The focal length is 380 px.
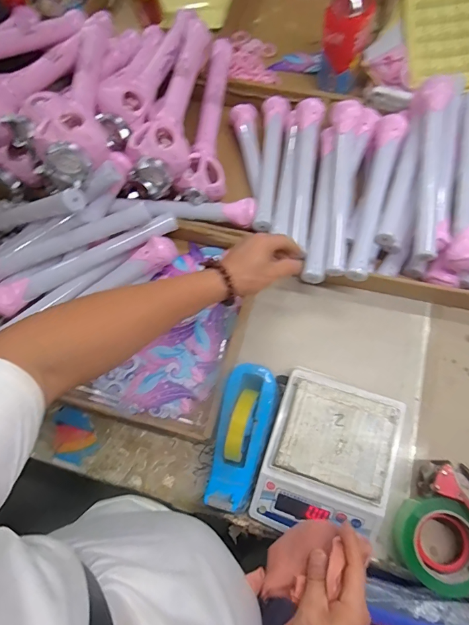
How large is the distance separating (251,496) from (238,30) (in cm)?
102.0

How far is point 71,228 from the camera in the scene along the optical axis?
632 mm

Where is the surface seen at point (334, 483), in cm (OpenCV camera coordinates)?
(13.4, 22.7, 48.6)

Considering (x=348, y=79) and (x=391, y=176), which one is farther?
(x=348, y=79)

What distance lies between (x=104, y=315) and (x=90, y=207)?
346mm

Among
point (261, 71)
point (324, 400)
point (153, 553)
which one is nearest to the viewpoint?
point (153, 553)

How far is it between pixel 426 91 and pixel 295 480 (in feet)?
2.142

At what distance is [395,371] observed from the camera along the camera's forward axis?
61.0cm

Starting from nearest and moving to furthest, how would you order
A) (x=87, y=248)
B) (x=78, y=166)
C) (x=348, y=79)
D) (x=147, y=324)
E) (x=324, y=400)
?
1. (x=147, y=324)
2. (x=324, y=400)
3. (x=78, y=166)
4. (x=87, y=248)
5. (x=348, y=79)

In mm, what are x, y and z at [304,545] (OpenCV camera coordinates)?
(77, 253, 398)

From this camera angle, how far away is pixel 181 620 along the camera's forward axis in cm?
29.3

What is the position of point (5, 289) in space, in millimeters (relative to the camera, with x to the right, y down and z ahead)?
(-352, -34, 605)

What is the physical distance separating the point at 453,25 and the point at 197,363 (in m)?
0.911

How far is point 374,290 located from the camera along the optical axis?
2.122 feet

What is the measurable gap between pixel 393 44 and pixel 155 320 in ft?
2.631

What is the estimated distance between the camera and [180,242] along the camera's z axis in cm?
71.8

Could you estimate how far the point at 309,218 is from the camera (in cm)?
63.9

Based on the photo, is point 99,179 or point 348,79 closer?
point 99,179

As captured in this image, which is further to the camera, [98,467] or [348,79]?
[348,79]

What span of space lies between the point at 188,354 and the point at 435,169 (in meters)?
0.512

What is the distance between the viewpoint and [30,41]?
75.5 centimetres

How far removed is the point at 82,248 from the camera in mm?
645

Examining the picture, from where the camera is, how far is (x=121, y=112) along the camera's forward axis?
2.145 ft
